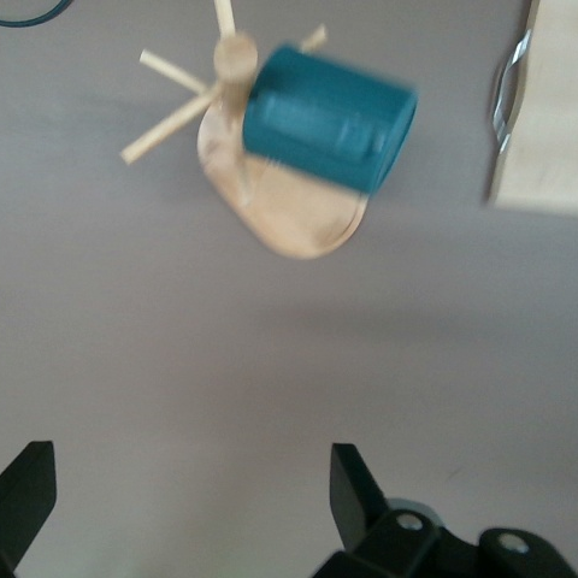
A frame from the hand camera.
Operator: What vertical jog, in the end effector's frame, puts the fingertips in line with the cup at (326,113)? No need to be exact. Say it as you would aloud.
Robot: up one hundred sixty millimetres
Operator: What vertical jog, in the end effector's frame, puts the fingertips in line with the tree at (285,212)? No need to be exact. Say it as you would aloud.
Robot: up one hundred twenty-four millimetres
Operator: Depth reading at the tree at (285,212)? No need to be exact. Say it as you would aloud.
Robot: five hundred forty-six millimetres
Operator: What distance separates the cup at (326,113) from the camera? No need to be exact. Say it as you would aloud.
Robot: two hundred seventy-nine millimetres
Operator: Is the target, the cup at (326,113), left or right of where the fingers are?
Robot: right
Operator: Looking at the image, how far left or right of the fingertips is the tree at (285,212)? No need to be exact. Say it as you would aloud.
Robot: right eighty-five millimetres
